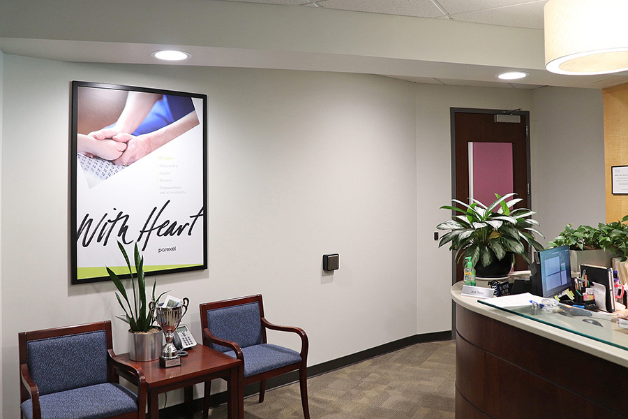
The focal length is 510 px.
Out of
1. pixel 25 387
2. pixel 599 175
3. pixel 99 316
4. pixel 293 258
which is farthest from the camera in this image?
pixel 599 175

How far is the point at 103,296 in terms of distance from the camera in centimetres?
262

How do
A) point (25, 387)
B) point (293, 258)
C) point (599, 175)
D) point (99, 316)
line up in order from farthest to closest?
point (599, 175), point (293, 258), point (99, 316), point (25, 387)

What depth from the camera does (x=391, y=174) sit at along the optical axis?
3.96 m

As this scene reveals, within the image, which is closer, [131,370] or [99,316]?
[131,370]

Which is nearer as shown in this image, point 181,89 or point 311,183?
point 181,89

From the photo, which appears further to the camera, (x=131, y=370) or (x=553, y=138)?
(x=553, y=138)

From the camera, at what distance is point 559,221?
432cm

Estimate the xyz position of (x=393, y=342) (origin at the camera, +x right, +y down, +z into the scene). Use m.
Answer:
(0.63, 1.05, 4.01)

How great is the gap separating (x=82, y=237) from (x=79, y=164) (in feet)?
1.20

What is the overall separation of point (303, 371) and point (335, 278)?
3.10 ft

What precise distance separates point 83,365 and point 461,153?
328cm

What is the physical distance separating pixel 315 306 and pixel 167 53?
6.30 ft

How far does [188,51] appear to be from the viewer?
2273 millimetres

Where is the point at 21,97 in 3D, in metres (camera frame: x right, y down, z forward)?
(-1.36, -0.52, 2.36)

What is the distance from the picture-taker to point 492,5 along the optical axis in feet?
7.84

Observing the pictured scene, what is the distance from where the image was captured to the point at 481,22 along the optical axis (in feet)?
8.64

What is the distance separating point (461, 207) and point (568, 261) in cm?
201

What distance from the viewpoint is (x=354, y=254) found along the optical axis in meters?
3.70

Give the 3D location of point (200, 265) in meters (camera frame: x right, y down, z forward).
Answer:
(-0.65, 0.32, 2.91)

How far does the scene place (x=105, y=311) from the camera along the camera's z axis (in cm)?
262

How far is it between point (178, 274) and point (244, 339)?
20.5 inches

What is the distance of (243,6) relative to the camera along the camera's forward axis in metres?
2.28
